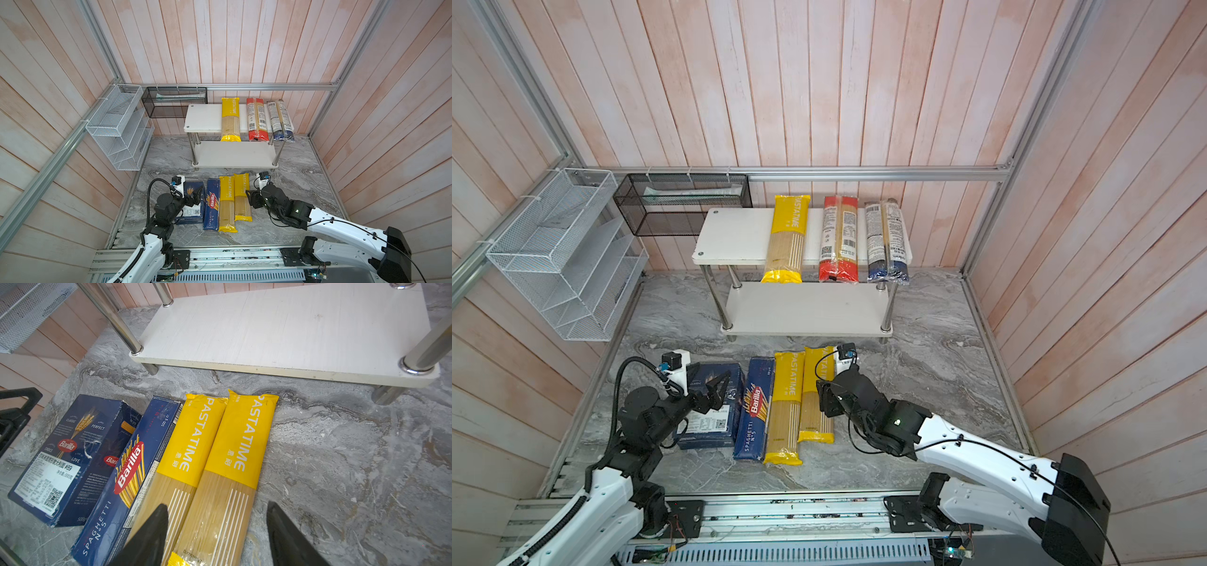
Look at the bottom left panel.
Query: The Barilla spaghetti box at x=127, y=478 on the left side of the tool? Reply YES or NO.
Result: YES.
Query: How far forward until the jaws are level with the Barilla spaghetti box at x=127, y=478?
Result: 0.126 m.
